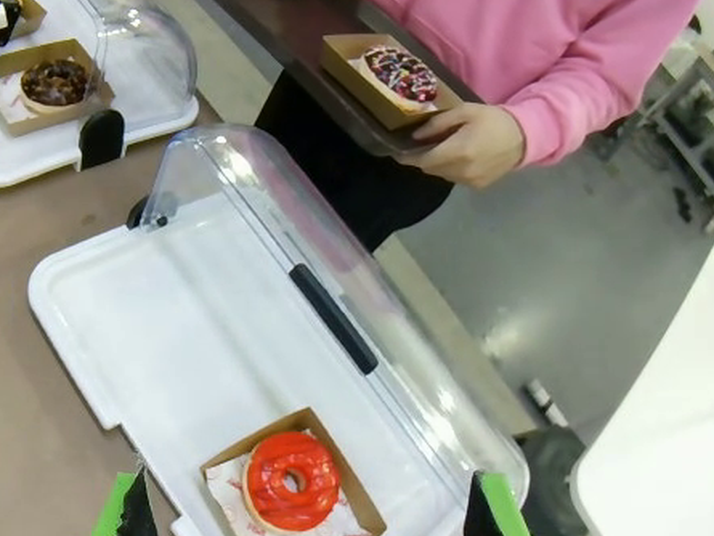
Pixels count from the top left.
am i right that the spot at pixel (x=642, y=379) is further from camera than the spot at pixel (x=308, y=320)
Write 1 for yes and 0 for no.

1

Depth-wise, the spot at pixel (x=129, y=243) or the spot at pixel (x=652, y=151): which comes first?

the spot at pixel (x=129, y=243)

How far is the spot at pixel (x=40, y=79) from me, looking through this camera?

62.2 centimeters

